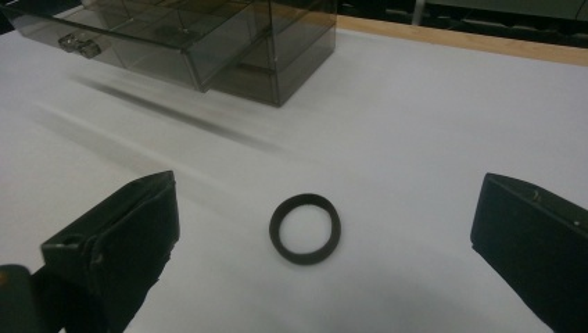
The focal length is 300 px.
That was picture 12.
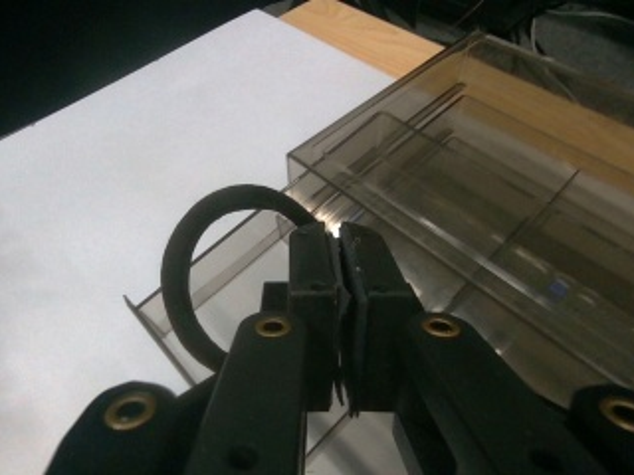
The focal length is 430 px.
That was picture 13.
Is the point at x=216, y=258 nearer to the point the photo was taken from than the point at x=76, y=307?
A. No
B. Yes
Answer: B.
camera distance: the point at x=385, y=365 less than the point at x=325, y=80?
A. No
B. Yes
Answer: B.
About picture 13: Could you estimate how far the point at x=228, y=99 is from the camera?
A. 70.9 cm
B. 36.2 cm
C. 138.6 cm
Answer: B.
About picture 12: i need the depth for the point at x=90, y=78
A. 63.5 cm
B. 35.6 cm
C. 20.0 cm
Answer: B.
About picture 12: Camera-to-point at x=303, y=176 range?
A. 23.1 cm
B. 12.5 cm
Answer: A.
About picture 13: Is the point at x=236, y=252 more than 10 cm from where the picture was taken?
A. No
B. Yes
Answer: B.
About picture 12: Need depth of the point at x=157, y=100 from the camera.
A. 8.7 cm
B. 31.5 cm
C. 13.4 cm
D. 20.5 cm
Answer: B.
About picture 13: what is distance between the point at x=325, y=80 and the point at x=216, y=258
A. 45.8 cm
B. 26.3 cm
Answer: B.
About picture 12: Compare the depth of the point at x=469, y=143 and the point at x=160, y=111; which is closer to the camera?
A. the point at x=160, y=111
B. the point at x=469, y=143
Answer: B.
